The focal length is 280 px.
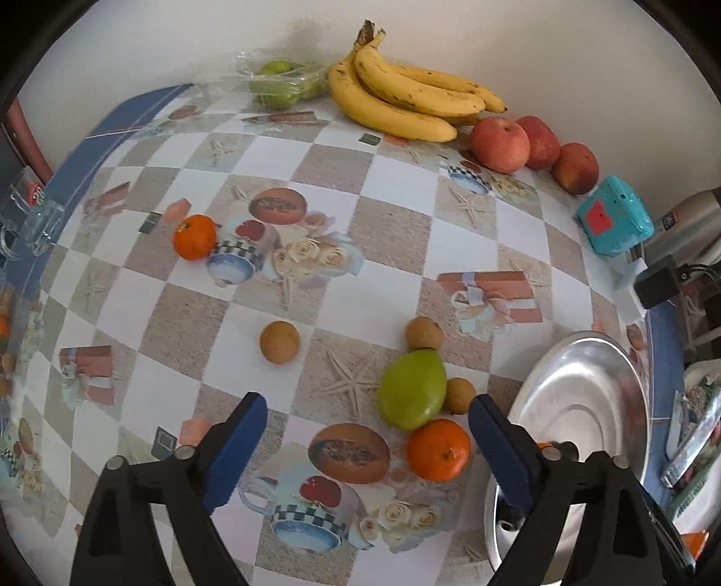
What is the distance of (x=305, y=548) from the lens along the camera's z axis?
0.14m

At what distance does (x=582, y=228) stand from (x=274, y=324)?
0.38m

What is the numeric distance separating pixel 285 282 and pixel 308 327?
39 millimetres

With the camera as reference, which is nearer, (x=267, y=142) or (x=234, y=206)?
(x=234, y=206)

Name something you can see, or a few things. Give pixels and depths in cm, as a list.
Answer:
- brown fruit (280, 341): 16.1 cm
- bench (397, 185): 23.6 cm
- green pear-like fruit (412, 390): 14.9 cm

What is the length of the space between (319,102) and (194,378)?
0.35 meters

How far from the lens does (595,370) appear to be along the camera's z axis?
0.20 m

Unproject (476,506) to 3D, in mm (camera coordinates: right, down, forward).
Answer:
(83, 140, 158)

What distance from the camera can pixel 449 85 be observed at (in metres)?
0.23

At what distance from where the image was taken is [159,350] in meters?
0.17

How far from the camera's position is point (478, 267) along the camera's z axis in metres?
0.22

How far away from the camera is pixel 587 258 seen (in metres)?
0.25

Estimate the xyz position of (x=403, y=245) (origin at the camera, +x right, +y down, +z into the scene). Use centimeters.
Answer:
(3.0, -5.8, 21.7)

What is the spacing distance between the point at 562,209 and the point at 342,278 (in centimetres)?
30.2

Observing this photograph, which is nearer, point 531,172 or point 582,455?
point 582,455

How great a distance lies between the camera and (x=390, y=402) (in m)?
0.15

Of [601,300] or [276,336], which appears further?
[601,300]

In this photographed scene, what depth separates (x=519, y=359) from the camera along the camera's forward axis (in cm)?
19.9
